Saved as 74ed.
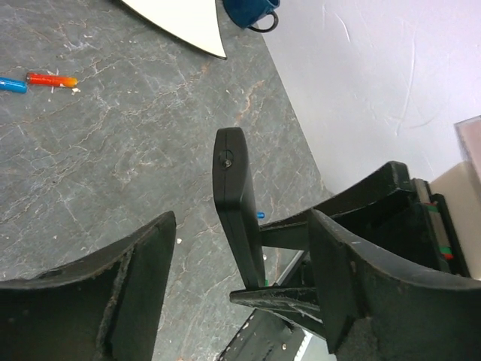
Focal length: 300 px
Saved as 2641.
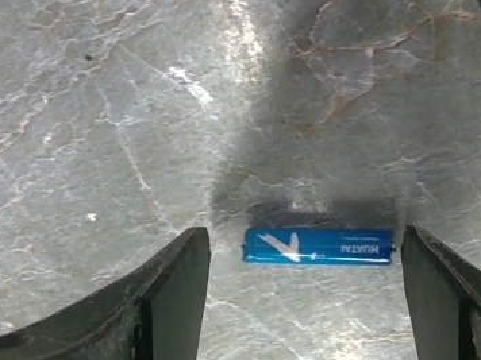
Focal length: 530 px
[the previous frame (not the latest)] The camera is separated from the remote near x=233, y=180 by 104 millimetres.
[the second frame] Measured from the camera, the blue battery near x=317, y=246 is 150 millimetres away.
